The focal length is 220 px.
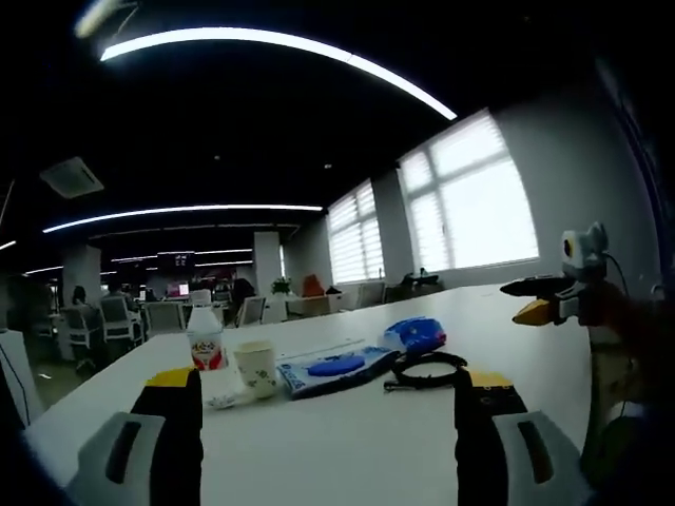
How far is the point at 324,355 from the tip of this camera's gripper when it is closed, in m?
0.417

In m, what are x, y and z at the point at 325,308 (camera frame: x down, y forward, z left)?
(0.635, 3.441, 0.141)

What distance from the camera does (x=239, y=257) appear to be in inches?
193.65

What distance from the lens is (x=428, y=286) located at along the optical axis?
8.162ft

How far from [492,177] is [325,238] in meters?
3.832

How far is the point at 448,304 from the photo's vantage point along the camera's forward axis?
40.69 inches

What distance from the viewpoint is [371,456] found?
15.4cm

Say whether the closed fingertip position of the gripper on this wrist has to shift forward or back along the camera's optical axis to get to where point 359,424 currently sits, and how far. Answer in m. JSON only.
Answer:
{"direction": "forward", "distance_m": 0.094}

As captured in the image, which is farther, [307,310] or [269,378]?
[307,310]

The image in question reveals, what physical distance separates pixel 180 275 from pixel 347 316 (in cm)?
300.4

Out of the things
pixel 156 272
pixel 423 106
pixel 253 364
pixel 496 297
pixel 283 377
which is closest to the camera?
pixel 253 364

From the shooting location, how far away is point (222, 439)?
0.180 m

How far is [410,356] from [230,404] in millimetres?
347

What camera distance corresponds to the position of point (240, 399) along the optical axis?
0.962 ft

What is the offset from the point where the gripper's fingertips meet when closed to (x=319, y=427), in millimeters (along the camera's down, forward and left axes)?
(142, 95, 16)

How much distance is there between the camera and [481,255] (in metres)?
2.097

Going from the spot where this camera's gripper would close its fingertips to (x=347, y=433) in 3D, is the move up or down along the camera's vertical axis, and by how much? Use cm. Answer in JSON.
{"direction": "down", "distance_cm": 13.7}

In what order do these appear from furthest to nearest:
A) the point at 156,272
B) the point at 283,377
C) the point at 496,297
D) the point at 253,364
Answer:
the point at 156,272 → the point at 496,297 → the point at 283,377 → the point at 253,364

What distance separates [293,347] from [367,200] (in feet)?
11.801

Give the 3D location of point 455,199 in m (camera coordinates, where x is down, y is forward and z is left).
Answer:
(-0.825, 2.345, -1.469)

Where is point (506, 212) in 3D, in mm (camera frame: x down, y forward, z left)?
(-576, 1767, -1801)

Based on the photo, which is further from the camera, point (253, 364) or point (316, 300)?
point (316, 300)

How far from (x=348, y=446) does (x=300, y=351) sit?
404mm

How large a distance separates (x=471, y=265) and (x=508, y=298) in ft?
5.301

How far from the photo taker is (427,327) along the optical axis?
1.546 ft

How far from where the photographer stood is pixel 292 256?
543.9cm

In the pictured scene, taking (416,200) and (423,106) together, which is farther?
(416,200)
